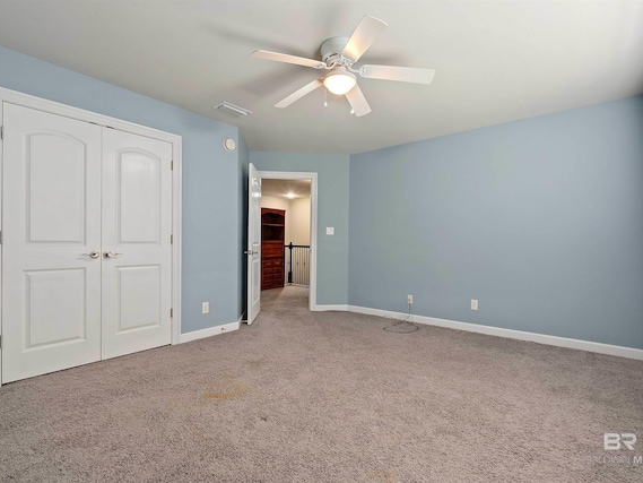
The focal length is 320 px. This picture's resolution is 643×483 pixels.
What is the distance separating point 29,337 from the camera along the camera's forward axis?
7.87 feet

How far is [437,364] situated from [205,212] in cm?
278

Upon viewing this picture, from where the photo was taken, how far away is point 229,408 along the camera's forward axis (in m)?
2.01

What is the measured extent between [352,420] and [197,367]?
1444 mm

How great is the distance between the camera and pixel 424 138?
14.1ft

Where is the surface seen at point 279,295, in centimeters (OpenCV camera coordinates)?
(-84, 109, 651)

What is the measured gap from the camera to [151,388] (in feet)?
7.46

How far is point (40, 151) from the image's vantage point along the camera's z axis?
243 cm

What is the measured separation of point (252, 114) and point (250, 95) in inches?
18.4

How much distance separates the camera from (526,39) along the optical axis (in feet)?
7.01

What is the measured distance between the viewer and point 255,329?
387cm

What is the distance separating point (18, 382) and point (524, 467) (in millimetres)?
3230

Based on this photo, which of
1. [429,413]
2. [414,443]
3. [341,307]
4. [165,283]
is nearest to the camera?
[414,443]

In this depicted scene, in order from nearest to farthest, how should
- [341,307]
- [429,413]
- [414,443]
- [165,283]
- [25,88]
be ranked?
[414,443], [429,413], [25,88], [165,283], [341,307]

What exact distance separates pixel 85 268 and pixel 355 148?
3.57 m

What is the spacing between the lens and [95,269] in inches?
108

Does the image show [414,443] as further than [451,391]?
No

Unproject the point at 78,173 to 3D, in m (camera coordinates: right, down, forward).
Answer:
(-1.99, -0.55, 2.62)

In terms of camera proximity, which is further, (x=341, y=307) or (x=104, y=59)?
(x=341, y=307)

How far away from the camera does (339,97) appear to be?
3.06 meters

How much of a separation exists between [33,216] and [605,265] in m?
4.94

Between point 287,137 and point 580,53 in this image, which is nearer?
point 580,53

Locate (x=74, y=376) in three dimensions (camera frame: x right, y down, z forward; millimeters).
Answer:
(-1894, 1029, 2453)
